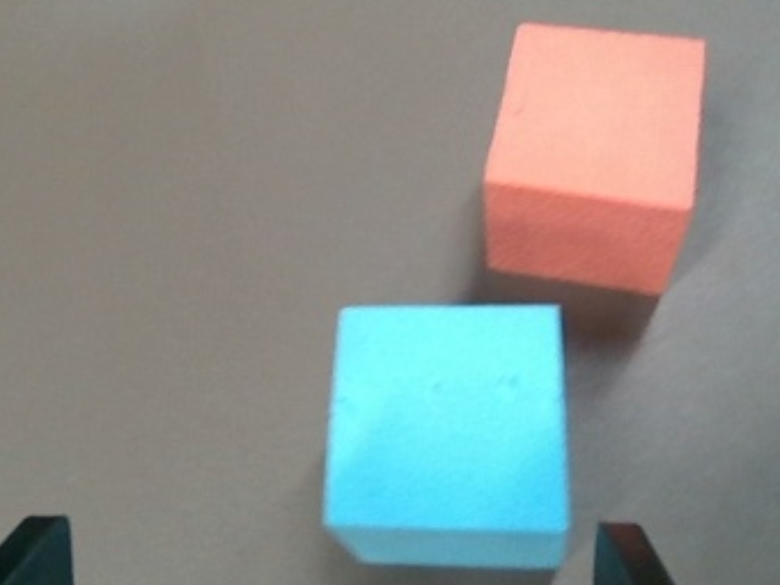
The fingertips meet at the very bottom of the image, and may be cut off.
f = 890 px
what's the forward distance to the orange block seen at 595,152 from the fingertips along the tool axis
Use mm.

106

Give the horizontal offset in the image from the fingertips to the light blue block seen at 446,434. Use mm.

right by 25

Looking down from my wrist, is the orange block seen at 595,152 off to my left? (Y/N)

N

Report the distance the light blue block seen at 446,434 lies ahead of the fingertips along the gripper's heading. Use mm.

63

